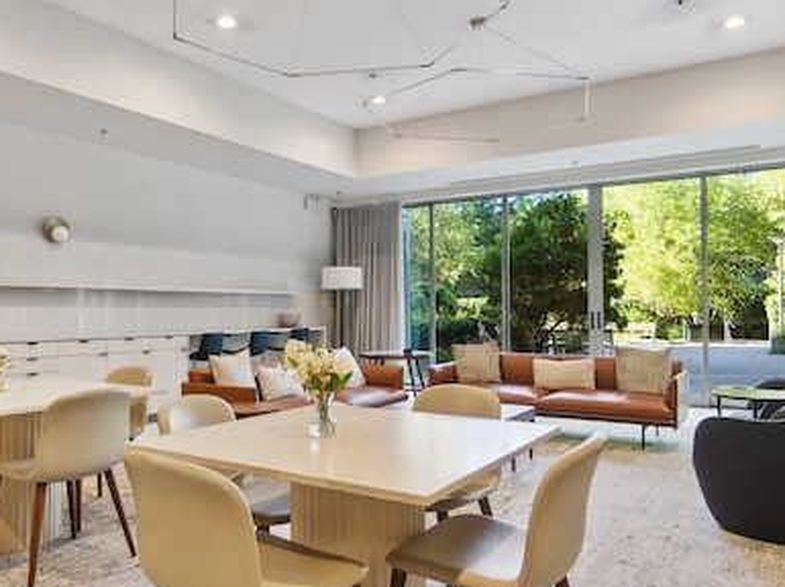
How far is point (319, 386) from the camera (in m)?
2.258
